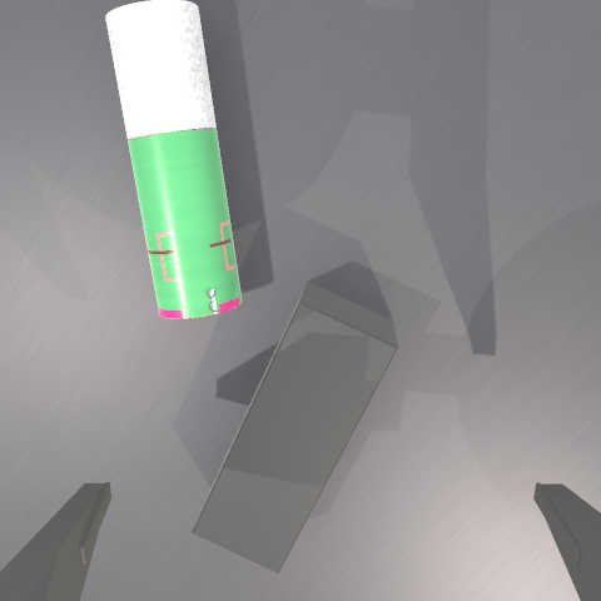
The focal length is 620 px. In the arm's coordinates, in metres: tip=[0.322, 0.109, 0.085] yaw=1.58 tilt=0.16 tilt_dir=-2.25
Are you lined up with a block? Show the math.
Block: pixel (297, 426)
Going straight down, the gripper lands at: (324, 465)
Gap right in the picture ≈ -0.007 m
Gap up in the picture ≈ 0.010 m
Picture right, in the arm's axes = (cos(yaw), sin(yaw)) = (cos(1.58), sin(1.58)) = (-0.009, 1.000)
Picture up, in the arm's axes = (-sin(yaw), cos(yaw)) = (-1.000, -0.009)
Move = gap right × picture right + gap up × picture up = -0.007 × (-0.009, 1.000) + 0.010 × (-1.000, -0.009) = (-0.010, -0.007) m
Target = tip + move = (0.322, 0.109) + (-0.010, -0.007) = (0.312, 0.102) m
Distance to move = √((-0.010)² + (-0.007)²) = 0.012 m
Lined up (within 0.02 m)? 0.012 < 0.02, so yes
